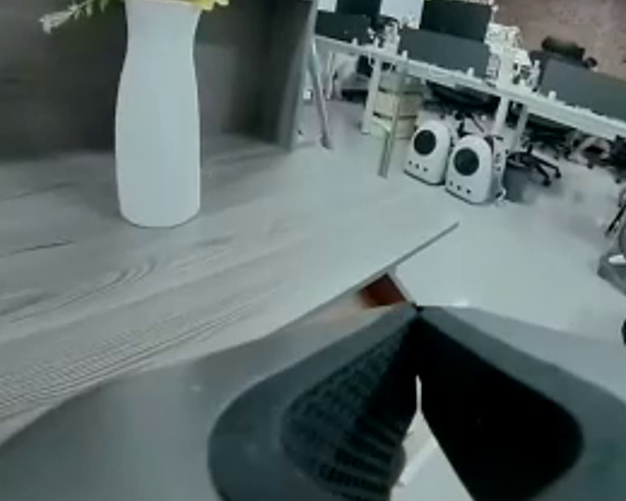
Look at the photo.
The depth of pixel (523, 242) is 1843 mm.
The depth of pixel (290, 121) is 636 mm.
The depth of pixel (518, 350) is 79 mm.
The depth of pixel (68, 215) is 401 mm.
